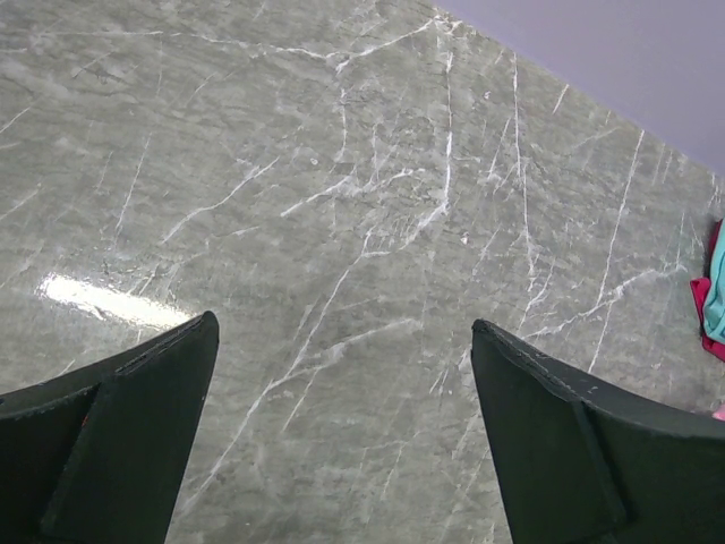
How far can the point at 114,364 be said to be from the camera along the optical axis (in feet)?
0.327

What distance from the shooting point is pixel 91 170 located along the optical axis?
346 mm

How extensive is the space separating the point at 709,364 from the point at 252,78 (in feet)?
2.193

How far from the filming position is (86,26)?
0.370 metres

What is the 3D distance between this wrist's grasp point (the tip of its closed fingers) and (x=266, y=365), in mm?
234

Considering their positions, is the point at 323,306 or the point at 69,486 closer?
the point at 69,486

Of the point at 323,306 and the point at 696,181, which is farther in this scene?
the point at 696,181

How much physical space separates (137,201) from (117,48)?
0.140m

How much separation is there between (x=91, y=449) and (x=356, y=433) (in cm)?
32.0

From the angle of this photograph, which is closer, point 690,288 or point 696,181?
point 690,288

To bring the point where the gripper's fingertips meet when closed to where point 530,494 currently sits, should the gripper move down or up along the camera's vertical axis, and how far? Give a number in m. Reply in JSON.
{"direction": "down", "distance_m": 0.031}

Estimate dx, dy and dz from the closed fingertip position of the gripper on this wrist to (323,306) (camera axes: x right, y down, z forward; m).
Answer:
(-0.027, 0.010, 0.245)

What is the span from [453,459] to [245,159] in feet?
1.098

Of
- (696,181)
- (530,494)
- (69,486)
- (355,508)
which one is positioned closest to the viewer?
(69,486)

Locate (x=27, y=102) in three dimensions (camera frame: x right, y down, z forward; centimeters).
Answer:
(-25.7, -13.3, 33.9)

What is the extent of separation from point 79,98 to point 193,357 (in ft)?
1.095

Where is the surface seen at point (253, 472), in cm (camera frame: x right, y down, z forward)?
(-8.3, 15.3, 34.2)

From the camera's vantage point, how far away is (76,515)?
0.078m

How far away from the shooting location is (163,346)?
0.113 m

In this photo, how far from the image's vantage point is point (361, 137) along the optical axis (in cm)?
45.2

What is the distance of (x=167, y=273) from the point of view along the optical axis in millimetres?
350

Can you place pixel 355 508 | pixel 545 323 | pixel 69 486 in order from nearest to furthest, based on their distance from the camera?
pixel 69 486 → pixel 355 508 → pixel 545 323

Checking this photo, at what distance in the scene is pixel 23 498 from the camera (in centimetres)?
6.6

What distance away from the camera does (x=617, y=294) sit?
548 millimetres

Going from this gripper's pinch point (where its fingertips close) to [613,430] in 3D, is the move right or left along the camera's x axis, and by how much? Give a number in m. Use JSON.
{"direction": "right", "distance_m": 0.044}

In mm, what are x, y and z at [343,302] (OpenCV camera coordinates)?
(-15, 25, 404)

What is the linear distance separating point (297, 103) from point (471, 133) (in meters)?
0.208
